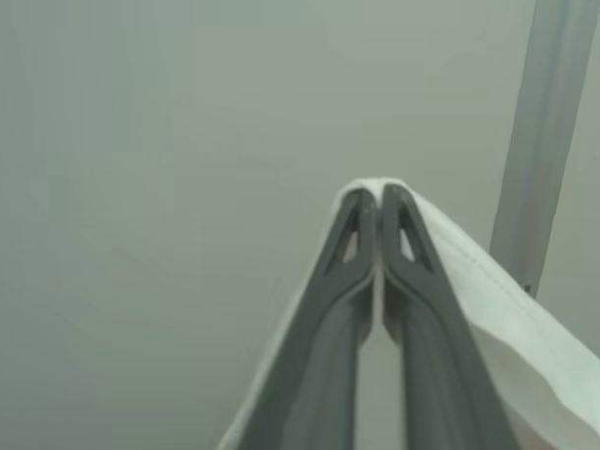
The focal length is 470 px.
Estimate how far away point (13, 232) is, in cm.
33.1
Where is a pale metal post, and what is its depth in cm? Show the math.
Pixel: (556, 62)
Endpoints: (526, 58), (587, 69)
Size in the image = √((587 - 526)² + (69 - 58)²) = 62 px
Physical size ≈ 6.0 cm
Depth = focal length × physical size / size in the image = 470 × 6.0 / 62 = 45.5 cm
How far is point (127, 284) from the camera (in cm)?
36.6
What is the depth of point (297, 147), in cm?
38.6
